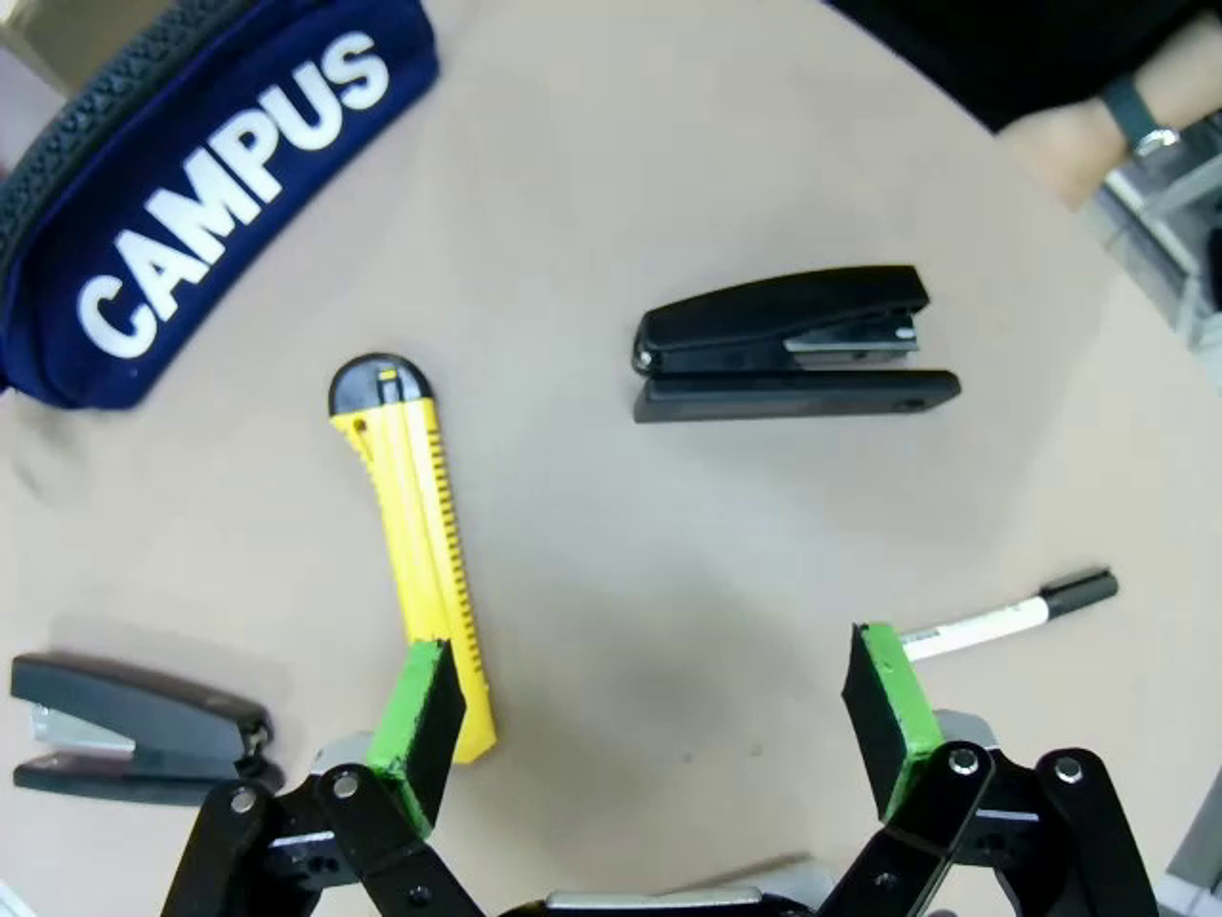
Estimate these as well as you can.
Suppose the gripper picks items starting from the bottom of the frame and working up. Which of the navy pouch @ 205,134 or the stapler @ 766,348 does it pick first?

The stapler.

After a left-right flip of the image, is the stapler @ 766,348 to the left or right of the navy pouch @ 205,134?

Left.

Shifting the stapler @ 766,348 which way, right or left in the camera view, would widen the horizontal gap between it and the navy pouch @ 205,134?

Right.

